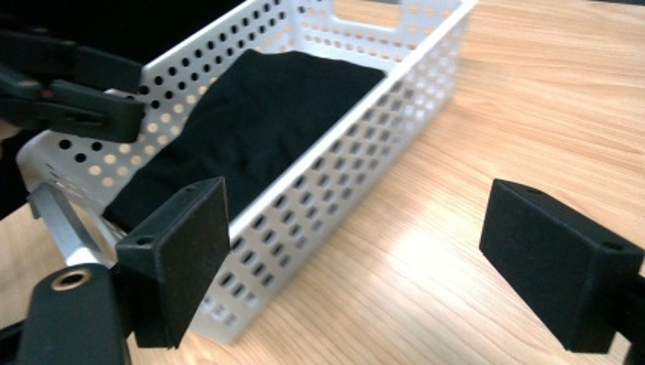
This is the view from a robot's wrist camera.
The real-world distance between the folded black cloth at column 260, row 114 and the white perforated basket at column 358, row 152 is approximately 0.107 metres.
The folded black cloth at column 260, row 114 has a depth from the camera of 0.273 metres.
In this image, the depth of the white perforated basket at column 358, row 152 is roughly 0.204 metres.
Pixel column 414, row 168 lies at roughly 0.252 metres from the camera.
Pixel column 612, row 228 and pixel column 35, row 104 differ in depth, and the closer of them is pixel column 35, row 104.
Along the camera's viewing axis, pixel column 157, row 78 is 0.293 metres out.
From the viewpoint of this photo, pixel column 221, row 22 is 0.314 metres away.
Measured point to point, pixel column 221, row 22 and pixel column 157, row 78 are 0.081 metres apart.
